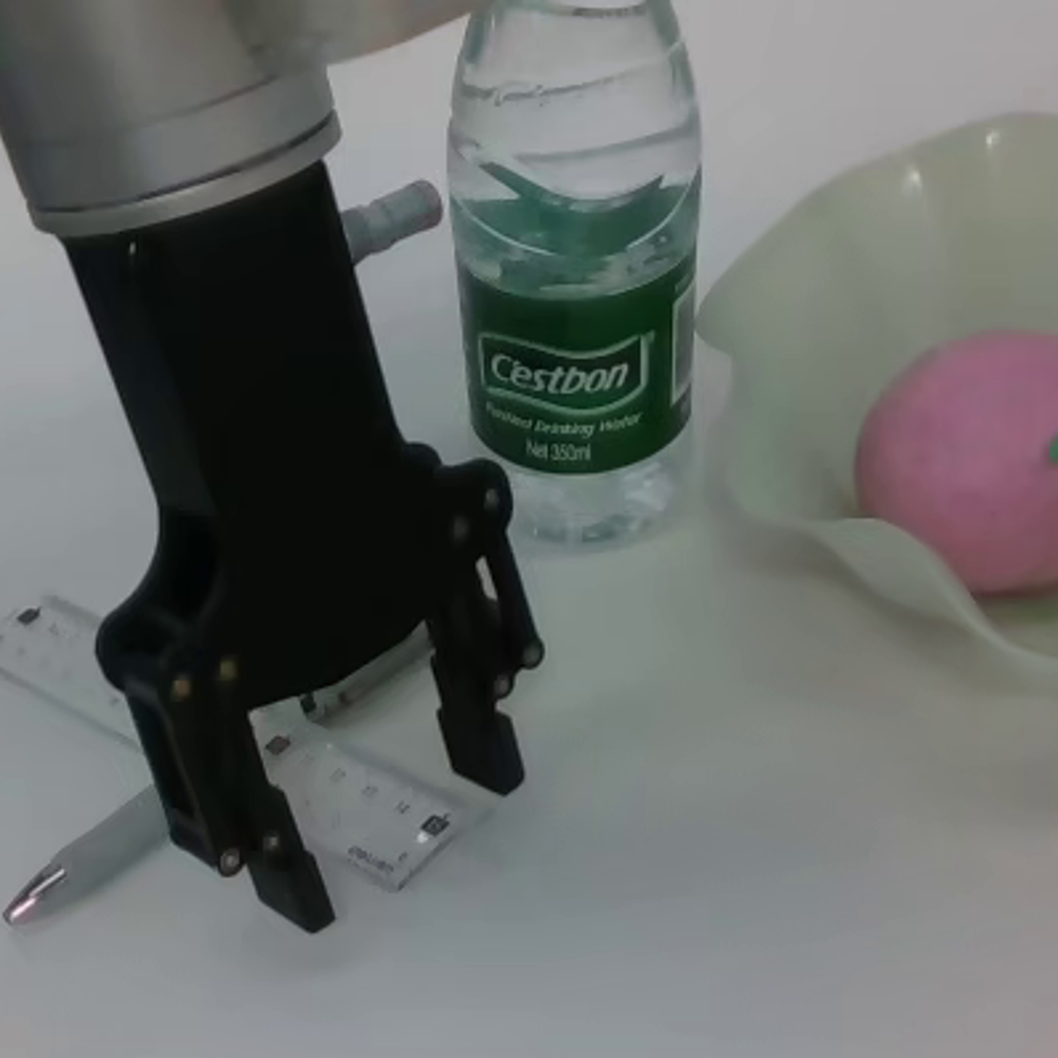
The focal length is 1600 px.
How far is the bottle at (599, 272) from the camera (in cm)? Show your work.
Actual size ≈ 5.6 cm
Endpoints: (458, 272), (695, 272)
Apparent size = 695 - 458 = 237 px
Distance = focal length * actual size / apparent size = 1600 * 5.6 / 237 = 37.8 cm
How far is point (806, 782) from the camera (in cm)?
37.2
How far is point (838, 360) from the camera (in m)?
0.432
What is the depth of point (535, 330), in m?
0.383
